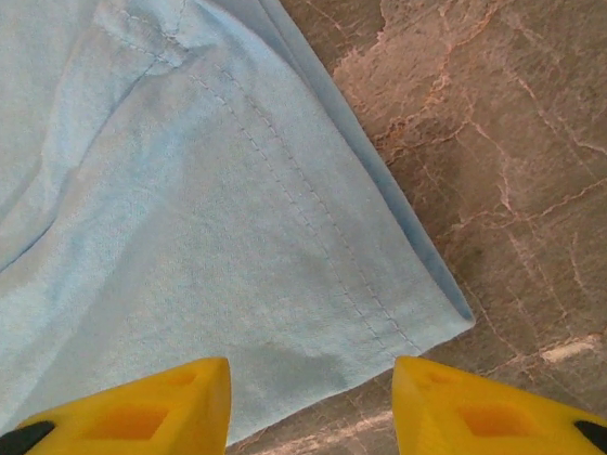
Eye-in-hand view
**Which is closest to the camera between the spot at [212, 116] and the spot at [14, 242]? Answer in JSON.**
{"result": "spot at [212, 116]"}

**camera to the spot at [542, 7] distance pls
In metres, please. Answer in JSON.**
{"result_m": 0.101}

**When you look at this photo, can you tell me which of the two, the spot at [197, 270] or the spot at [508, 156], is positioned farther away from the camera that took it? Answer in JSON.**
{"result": "spot at [197, 270]"}

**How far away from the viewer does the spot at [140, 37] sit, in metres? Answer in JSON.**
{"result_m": 0.116}

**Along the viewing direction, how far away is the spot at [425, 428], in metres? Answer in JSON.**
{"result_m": 0.070}

